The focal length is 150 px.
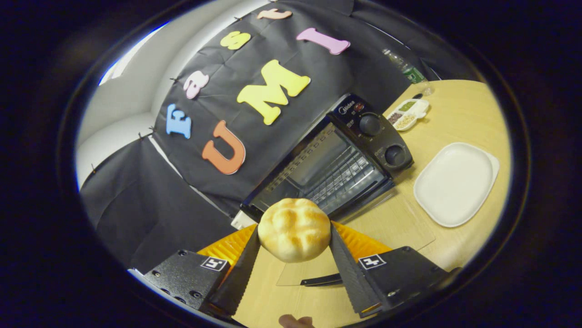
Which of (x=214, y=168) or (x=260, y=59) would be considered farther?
(x=214, y=168)

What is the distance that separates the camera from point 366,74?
519 millimetres

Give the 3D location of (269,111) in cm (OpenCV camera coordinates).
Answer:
(-12.1, -33.2, 71.4)

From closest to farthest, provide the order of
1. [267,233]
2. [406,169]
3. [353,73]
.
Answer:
[267,233], [406,169], [353,73]

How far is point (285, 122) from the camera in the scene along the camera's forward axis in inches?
28.57

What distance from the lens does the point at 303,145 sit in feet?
0.764

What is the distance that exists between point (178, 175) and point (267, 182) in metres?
0.911

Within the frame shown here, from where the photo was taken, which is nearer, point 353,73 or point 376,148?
point 376,148

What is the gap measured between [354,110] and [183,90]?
48.05 inches

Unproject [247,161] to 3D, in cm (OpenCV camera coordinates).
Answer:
(-27.0, -3.3, 84.0)

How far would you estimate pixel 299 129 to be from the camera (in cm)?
72.0

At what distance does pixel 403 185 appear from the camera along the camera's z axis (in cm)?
22.0

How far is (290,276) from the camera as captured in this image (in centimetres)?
22.4

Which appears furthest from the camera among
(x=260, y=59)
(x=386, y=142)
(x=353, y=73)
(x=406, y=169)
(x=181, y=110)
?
(x=181, y=110)

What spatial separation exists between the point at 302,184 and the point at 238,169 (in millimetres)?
542

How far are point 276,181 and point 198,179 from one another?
939mm

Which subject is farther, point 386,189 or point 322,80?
point 322,80

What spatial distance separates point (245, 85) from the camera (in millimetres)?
683

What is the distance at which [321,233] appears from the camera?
112mm

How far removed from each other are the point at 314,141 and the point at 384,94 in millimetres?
649

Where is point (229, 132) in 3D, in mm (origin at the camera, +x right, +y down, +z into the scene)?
(-374, -233, 792)

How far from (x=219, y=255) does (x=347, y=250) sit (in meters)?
0.091

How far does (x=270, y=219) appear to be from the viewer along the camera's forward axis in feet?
0.402
